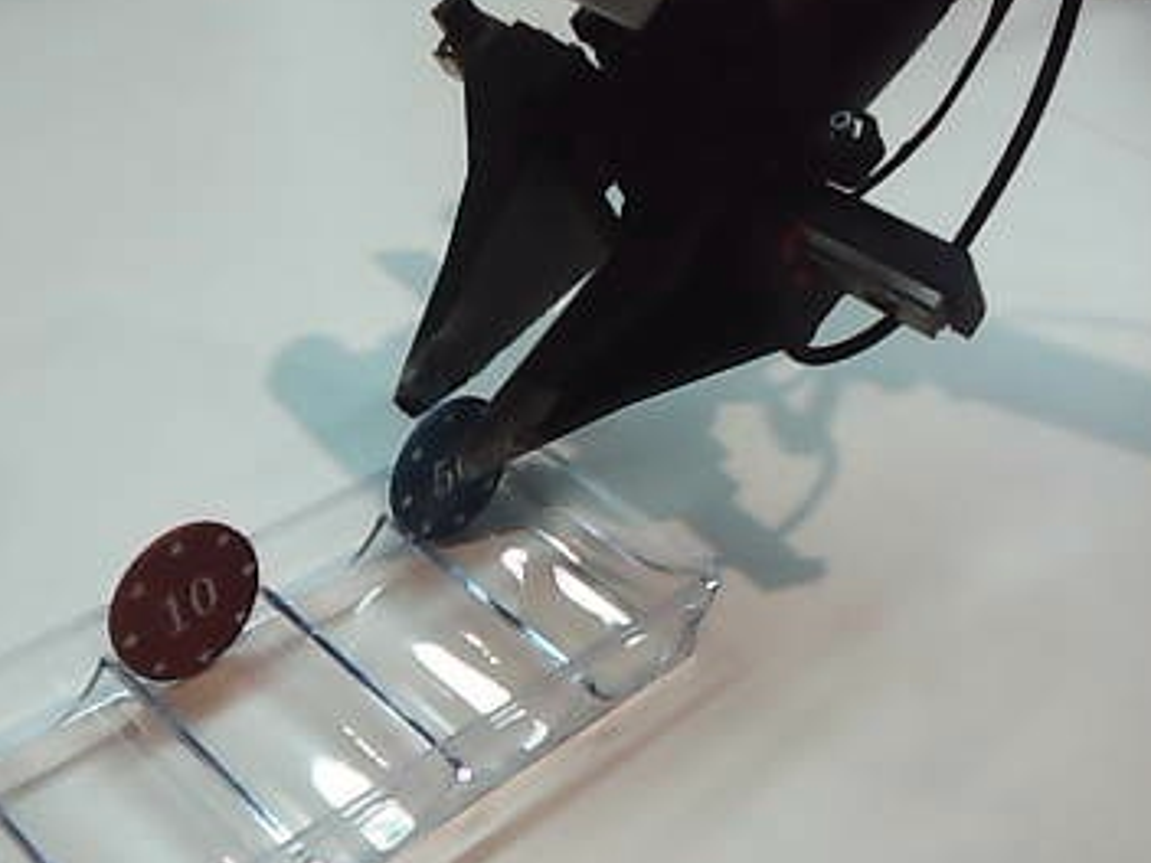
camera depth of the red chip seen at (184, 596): 315 millimeters
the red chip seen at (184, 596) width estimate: 37 millimeters
